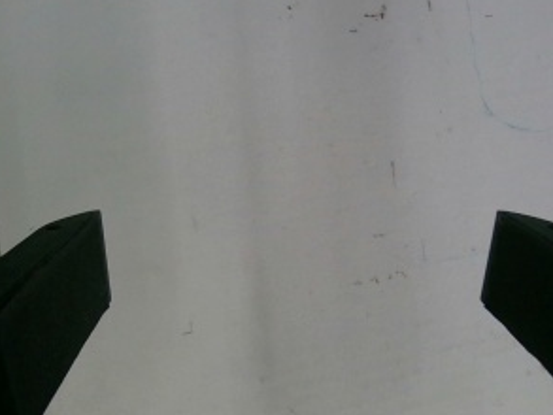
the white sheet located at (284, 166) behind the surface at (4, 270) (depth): 18.0 centimetres.
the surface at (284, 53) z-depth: 24.5 centimetres.
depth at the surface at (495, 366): 26.9 centimetres.
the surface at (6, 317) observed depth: 5.9 centimetres.
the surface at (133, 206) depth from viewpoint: 23.6 centimetres.
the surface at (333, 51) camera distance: 24.8 centimetres.
